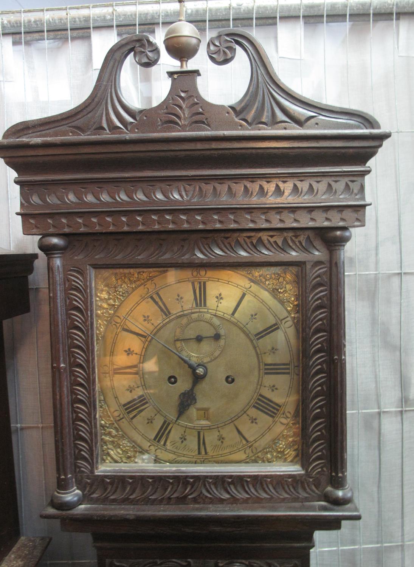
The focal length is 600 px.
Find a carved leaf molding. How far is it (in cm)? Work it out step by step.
Location: (190, 192)
Endpoints: (20, 198), (363, 186)
Size in the image = sqrt((363 - 20)^2 + (198 - 186)^2) = 343 px
Physical size ≈ 48.4 cm
Depth = focal length * physical size / size in the image = 600 * 48.4 / 343 = 84.7 cm
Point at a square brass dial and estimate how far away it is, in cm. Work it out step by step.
Location: (198, 366)
Endpoints: (97, 350), (300, 379)
Size in the image = sqrt((300 - 97)^2 + (379 - 350)^2) = 205 px
Physical size ≈ 30.4 cm
Depth = focal length * physical size / size in the image = 600 * 30.4 / 205 = 89.0 cm
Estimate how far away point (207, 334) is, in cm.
88.8
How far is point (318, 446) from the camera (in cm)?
87.4
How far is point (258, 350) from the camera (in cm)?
88.6
